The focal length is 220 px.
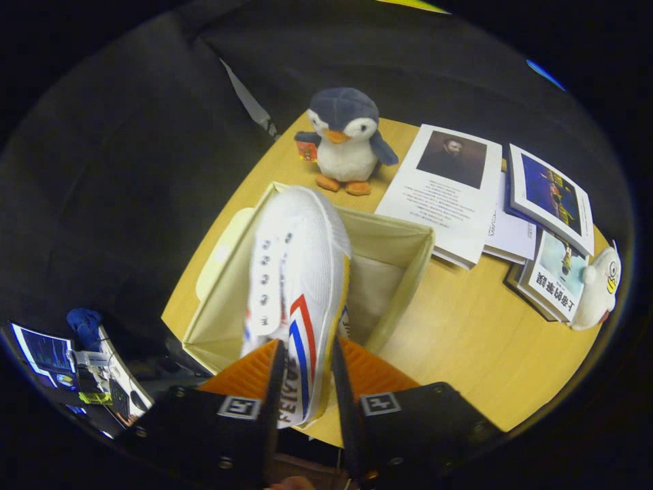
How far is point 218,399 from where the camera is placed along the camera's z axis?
0.06 m

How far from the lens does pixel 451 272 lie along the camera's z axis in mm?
337

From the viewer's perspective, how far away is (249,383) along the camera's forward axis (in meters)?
0.08

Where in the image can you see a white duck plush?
[599, 289]

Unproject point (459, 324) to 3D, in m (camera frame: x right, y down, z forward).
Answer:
(0.224, 0.145, 0.300)

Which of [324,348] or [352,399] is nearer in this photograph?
[352,399]

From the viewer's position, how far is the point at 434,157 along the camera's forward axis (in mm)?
335

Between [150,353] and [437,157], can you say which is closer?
[437,157]

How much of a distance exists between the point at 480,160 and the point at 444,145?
7.8cm

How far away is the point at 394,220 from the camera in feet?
0.69

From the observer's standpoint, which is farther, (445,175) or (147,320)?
(147,320)

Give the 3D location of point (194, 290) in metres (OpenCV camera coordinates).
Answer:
(-0.305, 0.119, 0.442)

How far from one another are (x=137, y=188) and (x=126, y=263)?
1.146ft

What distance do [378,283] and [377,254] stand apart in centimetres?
5.9

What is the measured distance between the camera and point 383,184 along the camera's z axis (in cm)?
43.2

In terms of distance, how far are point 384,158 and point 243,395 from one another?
14.58 inches

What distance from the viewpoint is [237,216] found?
489 millimetres

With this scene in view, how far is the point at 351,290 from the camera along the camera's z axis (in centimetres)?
36.1

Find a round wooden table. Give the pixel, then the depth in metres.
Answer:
[477, 340], 0.279 metres
